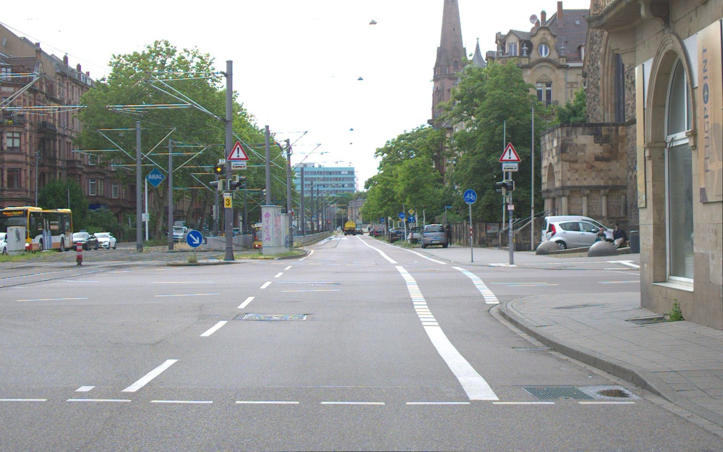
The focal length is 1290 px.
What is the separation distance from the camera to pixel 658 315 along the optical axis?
63.4 ft

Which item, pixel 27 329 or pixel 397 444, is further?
pixel 27 329

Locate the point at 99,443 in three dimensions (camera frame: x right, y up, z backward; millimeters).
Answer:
(-1759, -1492, -8745)

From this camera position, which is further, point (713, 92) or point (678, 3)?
point (678, 3)

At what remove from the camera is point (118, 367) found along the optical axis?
13.6m

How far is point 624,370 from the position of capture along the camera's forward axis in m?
13.0

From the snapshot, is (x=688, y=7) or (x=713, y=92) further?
(x=688, y=7)

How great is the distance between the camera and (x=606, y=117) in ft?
259

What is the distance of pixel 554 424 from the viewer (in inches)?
383

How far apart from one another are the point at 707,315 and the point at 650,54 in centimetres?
499

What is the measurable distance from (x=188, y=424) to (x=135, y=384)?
2.59 m

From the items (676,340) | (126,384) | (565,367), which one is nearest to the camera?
(126,384)

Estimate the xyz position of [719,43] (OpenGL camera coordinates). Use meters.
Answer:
(4.55, 2.23, -16.28)

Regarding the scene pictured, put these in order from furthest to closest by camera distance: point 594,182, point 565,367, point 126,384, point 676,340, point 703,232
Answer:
1. point 594,182
2. point 703,232
3. point 676,340
4. point 565,367
5. point 126,384

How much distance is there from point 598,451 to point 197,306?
613 inches

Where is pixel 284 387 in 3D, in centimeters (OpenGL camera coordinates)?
(-68, -152, -1182)

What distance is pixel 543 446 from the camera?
8685mm

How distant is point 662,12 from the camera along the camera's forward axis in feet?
59.7

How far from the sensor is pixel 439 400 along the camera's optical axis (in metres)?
11.1

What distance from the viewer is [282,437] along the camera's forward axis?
29.7 feet

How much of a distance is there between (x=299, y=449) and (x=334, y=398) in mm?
2668

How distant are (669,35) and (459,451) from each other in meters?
11.9

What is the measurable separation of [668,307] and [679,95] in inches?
123
